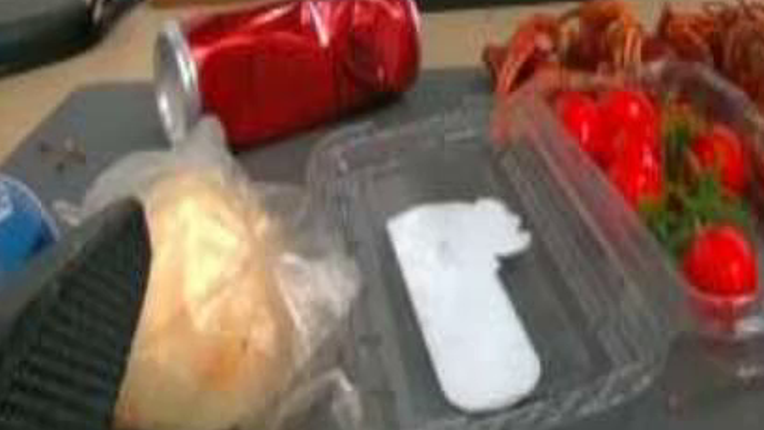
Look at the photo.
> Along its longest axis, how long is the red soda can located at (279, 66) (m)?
0.146 meters
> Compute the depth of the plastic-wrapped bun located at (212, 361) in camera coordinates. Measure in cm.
27.5 centimeters
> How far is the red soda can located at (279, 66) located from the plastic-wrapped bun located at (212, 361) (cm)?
22.5 centimeters
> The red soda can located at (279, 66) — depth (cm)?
48.7 centimeters
